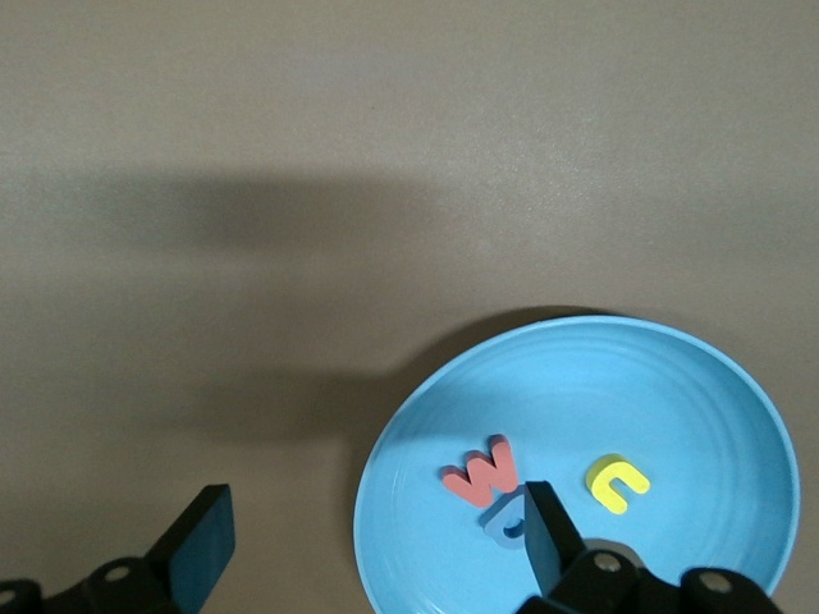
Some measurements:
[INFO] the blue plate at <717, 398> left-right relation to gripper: Right
